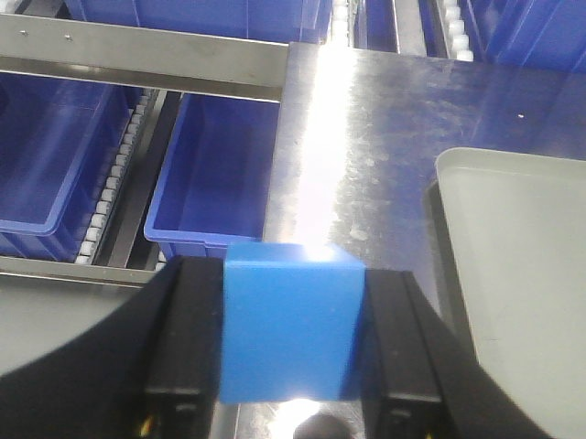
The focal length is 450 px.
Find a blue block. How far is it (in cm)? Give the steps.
Position in the image: (291, 294)
Edge pixels: (289, 398), (295, 244)
Size in the image = √((295 - 289)² + (398 - 244)²) = 154 px
Real size ≈ 3.7 cm
Depth = focal length · real size / size in the image = 450 · 3.7 / 154 = 10.8 cm
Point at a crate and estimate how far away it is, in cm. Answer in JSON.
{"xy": [208, 203], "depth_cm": 103.2}
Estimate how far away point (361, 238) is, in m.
0.350
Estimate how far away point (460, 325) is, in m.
0.305
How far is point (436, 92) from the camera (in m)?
0.493
